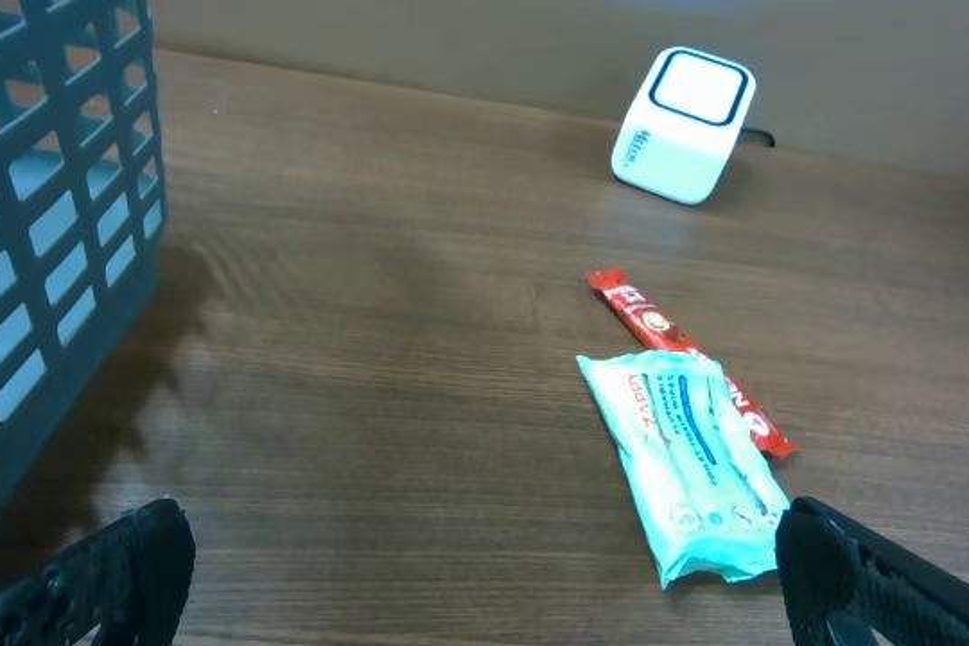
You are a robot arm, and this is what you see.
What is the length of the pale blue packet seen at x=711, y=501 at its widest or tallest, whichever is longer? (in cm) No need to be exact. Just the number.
12
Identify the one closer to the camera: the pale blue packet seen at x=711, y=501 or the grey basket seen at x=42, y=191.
grey basket
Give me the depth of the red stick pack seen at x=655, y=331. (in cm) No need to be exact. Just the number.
35
